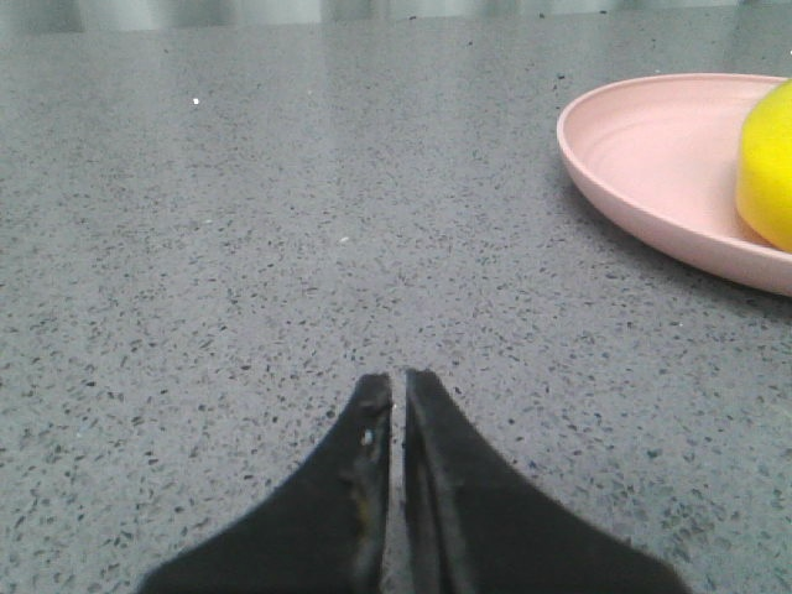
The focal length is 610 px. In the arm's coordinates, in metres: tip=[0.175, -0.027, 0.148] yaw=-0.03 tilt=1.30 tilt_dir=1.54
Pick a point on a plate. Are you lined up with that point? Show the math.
Plate: pixel (650, 145)
Where the gripper would land, going straight down: (387, 556)
Error right in the picture ≈ 0.127 m
Error up in the picture ≈ 0.208 m
Picture right, in the arm's axes = (cos(yaw), sin(yaw)) = (cos(-0.03), sin(-0.03)) = (1.000, -0.030)
Picture up, in the arm's axes = (-sin(yaw), cos(yaw)) = (0.030, 1.000)
Move = error right · picture right + error up · picture up = 0.127 · (1.000, -0.030) + 0.208 · (0.030, 1.000) = (0.133, 0.204) m
Goal = tip + move = (0.175, -0.027) + (0.133, 0.204) = (0.308, 0.177) m
Distance to move = √(0.133² + 0.204²) = 0.244 m
Lined up (within 0.02 m)? 0.244 ≥ 0.02, so no
